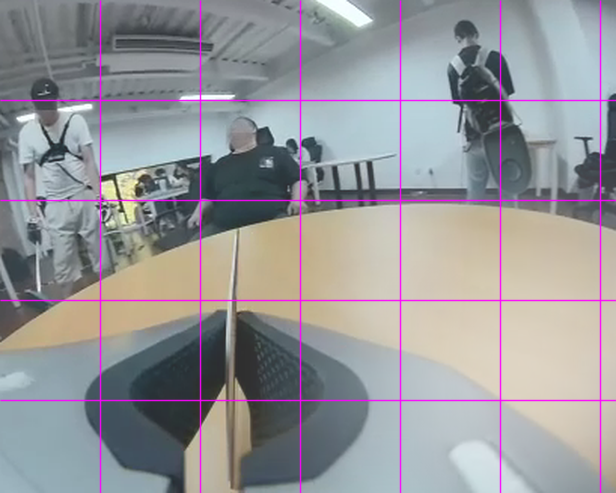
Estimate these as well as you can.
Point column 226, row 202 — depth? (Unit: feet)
Roughly 4.4 ft.
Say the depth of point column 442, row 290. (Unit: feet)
Somewhere near 1.0 ft.
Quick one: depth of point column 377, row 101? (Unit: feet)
Roughly 11.3 ft from the viewpoint.
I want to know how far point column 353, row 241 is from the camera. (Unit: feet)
Maybe 1.5 ft.
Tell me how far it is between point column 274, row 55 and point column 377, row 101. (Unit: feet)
Straight line: 7.6 ft.
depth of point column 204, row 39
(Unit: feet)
I'd say 7.6 ft.
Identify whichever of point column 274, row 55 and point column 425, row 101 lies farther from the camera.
The more distant is point column 274, row 55.
